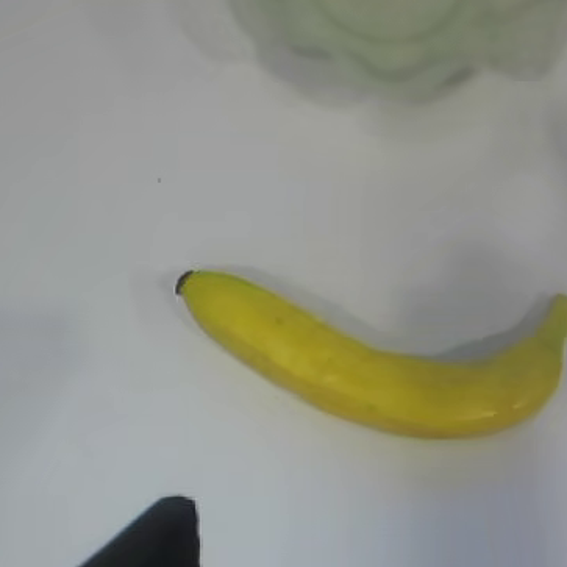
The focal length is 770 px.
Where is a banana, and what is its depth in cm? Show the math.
Position in the image: (411, 395)
Opposite edges: (227, 348), (561, 371)
Size in the image = √((561 − 227)² + (371 − 348)²) = 335 px
Real size ≈ 16.1 cm
Depth = focal length × real size ÷ size in the image = 770 × 16.1 ÷ 335 = 37.0 cm
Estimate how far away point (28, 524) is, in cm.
34.9
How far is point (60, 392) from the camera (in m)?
0.365
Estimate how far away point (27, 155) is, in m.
0.392
